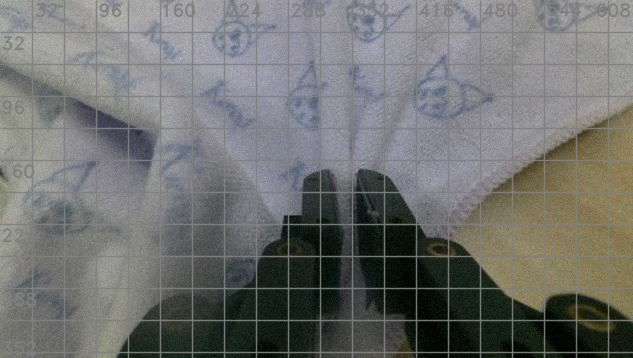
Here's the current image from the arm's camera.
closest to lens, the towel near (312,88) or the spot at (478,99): spot at (478,99)
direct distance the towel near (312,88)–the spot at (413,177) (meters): 0.059
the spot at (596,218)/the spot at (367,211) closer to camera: spot at (367,211)
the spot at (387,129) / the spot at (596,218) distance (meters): 0.088
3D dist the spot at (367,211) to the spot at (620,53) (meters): 0.113
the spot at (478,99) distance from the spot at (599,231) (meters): 0.069
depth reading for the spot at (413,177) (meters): 0.113
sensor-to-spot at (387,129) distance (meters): 0.120
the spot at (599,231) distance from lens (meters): 0.124
